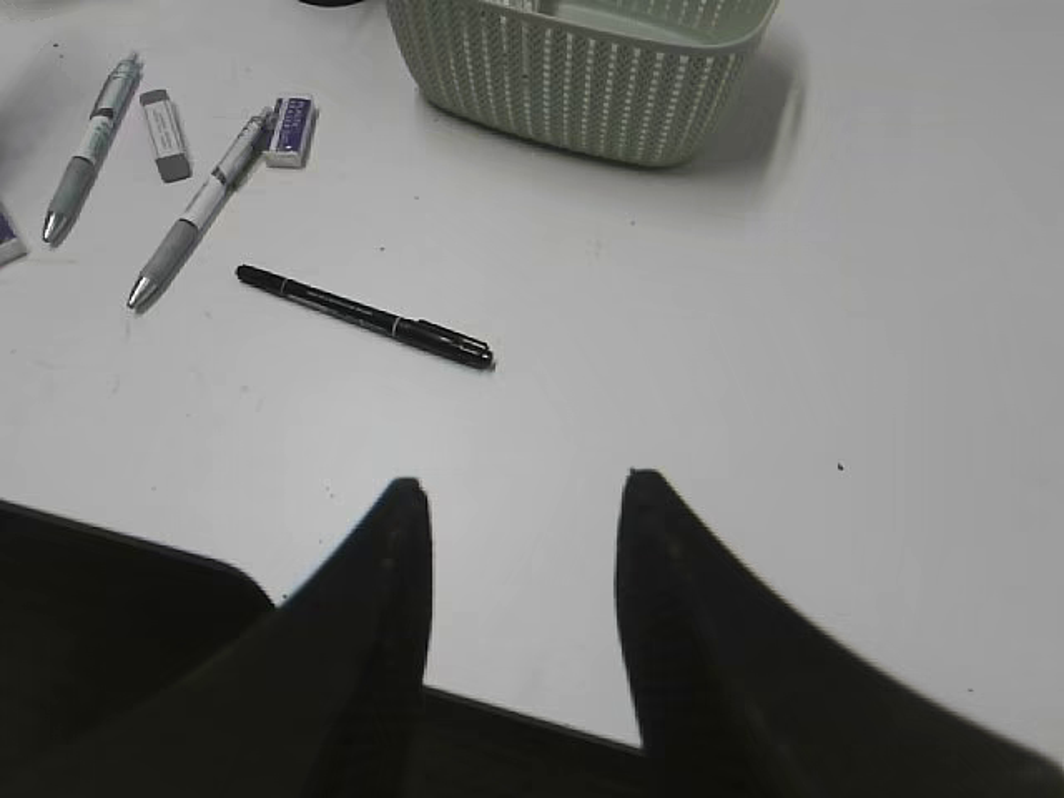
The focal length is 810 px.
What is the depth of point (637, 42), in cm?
36.9
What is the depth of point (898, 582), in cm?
32.8
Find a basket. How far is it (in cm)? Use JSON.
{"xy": [582, 75], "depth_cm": 39.6}
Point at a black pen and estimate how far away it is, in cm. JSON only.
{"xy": [363, 318], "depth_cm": 38.7}
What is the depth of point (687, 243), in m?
0.421
